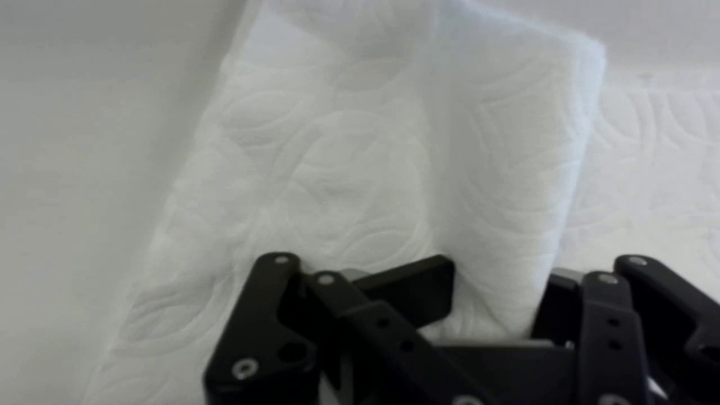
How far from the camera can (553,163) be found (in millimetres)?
135

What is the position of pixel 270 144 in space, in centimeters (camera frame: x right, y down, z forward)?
(-3.2, -2.1, 14.2)

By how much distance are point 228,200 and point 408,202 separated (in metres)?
0.063

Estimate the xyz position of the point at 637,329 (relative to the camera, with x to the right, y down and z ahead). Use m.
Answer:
(0.059, 0.027, 0.088)

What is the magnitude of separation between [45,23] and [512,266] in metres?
0.163

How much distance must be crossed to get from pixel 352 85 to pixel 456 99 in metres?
0.037

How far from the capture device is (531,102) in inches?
5.27

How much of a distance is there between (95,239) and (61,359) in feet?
0.142

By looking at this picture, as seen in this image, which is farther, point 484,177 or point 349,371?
point 484,177

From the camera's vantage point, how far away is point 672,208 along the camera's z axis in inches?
6.34

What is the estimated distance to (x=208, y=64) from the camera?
134mm

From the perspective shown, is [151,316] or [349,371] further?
[151,316]

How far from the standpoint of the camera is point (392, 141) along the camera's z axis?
0.149 meters

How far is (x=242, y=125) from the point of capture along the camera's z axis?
0.455 ft

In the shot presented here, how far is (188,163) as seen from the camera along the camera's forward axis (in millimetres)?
137

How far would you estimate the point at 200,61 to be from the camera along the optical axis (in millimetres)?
133

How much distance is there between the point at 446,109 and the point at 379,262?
0.192ft

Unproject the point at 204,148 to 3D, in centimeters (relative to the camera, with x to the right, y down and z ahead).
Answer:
(-5.3, -1.9, 13.7)

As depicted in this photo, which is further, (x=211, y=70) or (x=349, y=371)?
(x=211, y=70)

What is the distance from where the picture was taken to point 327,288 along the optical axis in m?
0.111

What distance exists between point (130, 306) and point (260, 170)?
6.2cm
